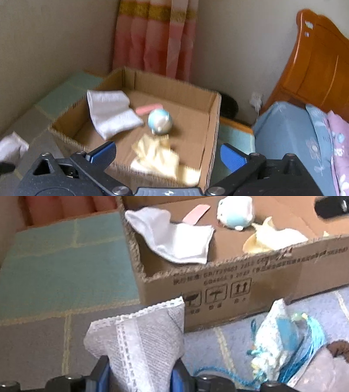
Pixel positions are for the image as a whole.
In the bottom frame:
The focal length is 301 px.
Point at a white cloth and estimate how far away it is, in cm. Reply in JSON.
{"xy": [172, 235], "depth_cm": 36.6}
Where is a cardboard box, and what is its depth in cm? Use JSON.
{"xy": [265, 273], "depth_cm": 25.5}
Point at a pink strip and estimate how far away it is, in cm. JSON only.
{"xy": [195, 215], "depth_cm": 41.6}
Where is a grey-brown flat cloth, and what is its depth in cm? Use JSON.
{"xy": [340, 390], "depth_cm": 19.7}
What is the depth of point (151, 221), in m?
0.324
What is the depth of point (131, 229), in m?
0.297
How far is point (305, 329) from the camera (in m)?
0.248
